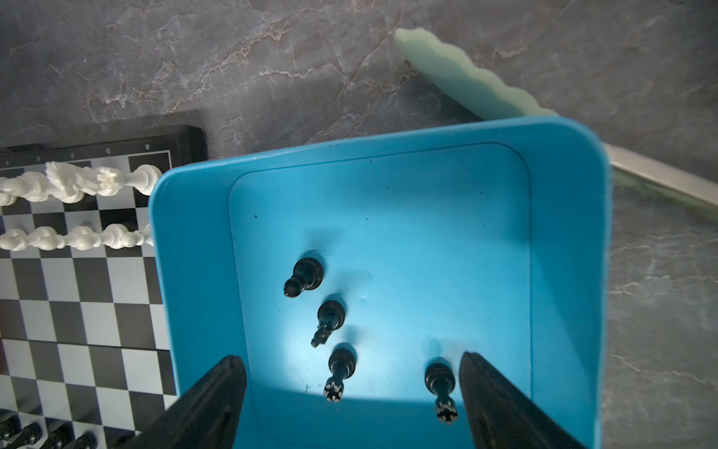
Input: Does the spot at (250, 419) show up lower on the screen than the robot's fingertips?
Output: yes
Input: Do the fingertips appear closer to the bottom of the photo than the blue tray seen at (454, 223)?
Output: yes
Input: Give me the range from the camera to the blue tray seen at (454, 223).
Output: about 0.143 m
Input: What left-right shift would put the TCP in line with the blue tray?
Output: 0.061 m right
